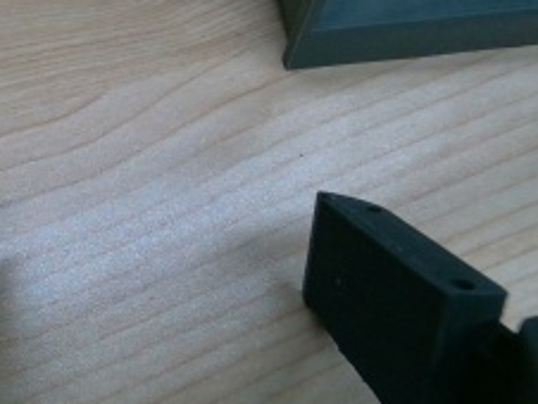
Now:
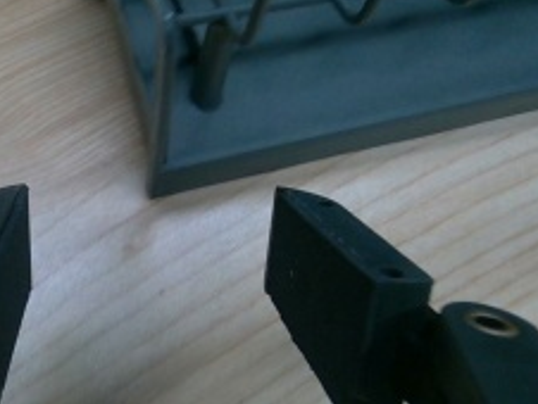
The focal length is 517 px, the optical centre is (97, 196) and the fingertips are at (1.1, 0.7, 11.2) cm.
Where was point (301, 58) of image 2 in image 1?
out of view
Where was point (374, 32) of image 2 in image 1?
out of view
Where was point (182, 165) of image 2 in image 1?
[326, 37]
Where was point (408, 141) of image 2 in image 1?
out of view
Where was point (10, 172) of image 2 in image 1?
[138, 32]
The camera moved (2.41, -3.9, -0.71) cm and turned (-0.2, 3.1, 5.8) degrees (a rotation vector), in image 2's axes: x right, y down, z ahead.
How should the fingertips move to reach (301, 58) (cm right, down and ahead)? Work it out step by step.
Same point in image 1: out of view, so can't triangulate
Depth by eye ≈ 15.5 cm
Right of the camera = (x - centre x) · depth / focal length = (301 - 97) · 15.5 / 517 = 6.1 cm
Down from the camera = (y - centre y) · depth / focal length = (58 - 196) · 15.5 / 517 = -4.1 cm
Offset = (right, down, depth) - fingertips = (6.1, -4.1, 15.5) - (1.1, 0.7, 11.2) = (5.0, -4.8, 4.3) cm
Is that point where the fingertips would close? no
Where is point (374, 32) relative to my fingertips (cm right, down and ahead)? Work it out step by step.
Same point in image 1: out of view, so can't triangulate
Depth by eye ≈ 16.1 cm
Right of the camera = (x - centre x) · depth / focal length = (374 - 97) · 16.1 / 517 = 8.6 cm
Down from the camera = (y - centre y) · depth / focal length = (32 - 196) · 16.1 / 517 = -5.1 cm
Offset = (right, down, depth) - fingertips = (8.6, -5.1, 16.1) - (1.1, 0.7, 11.2) = (7.5, -5.8, 4.9) cm
Is that point where the fingertips would close? no
